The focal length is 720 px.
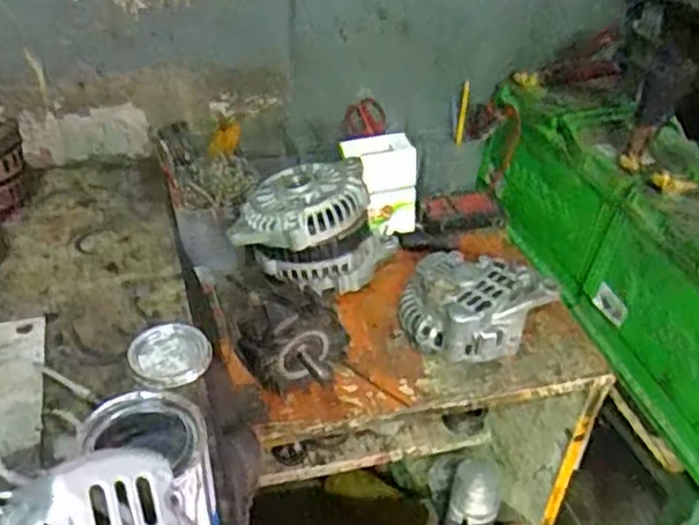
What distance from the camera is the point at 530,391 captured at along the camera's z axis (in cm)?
77.4

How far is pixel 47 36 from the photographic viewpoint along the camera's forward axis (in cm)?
85.1

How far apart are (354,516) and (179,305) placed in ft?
1.891

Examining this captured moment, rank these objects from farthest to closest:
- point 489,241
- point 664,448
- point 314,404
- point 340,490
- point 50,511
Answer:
point 340,490 → point 489,241 → point 664,448 → point 314,404 → point 50,511

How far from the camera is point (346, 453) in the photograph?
1009 mm

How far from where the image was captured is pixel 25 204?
0.849 meters

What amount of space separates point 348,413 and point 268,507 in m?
0.469

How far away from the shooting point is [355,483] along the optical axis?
1130 millimetres

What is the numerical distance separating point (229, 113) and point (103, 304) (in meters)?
0.396

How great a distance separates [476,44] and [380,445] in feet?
1.924

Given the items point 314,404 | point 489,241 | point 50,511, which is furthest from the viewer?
point 489,241

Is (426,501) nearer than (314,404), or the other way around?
(314,404)

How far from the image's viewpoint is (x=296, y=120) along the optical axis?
40.90 inches

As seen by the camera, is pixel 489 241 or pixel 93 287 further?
pixel 489 241

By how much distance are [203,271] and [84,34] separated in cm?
32.7

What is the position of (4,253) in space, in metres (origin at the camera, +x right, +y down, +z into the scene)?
(-0.389, -0.010, 0.792)

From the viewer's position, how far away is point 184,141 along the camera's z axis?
0.967 metres

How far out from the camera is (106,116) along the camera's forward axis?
0.950 metres

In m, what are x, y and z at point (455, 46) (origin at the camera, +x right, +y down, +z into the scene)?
(0.151, -0.308, 1.046)

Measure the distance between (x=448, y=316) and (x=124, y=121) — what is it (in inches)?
20.27

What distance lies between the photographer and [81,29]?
86.4 centimetres

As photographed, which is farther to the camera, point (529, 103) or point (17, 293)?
point (529, 103)

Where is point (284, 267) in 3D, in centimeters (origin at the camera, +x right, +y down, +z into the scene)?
(-7.3, 0.6, 80.5)
